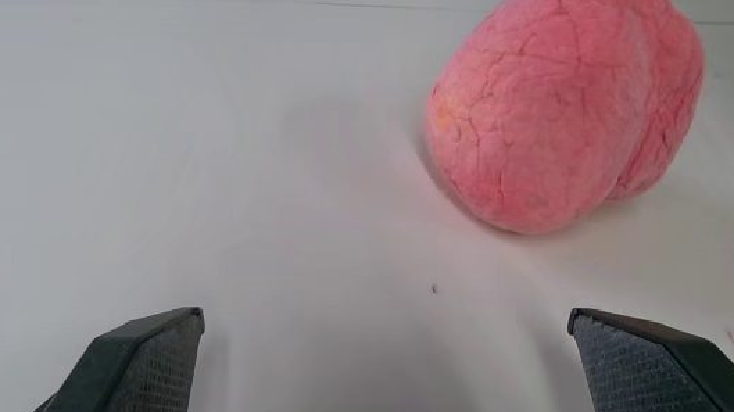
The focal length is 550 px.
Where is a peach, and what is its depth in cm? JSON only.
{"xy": [568, 96], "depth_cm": 12.6}
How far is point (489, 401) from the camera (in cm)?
11.7
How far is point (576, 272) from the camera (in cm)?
14.6
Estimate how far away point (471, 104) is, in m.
0.14
